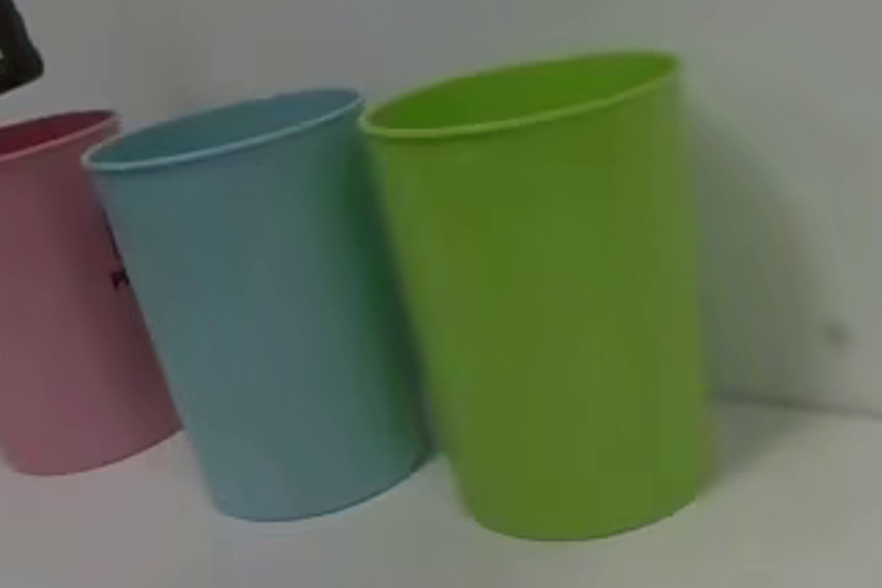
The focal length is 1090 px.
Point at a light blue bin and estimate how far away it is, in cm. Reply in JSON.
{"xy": [262, 270], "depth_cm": 55.2}
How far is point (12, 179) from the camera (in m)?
0.630
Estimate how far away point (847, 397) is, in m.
0.609
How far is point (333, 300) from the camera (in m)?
0.578
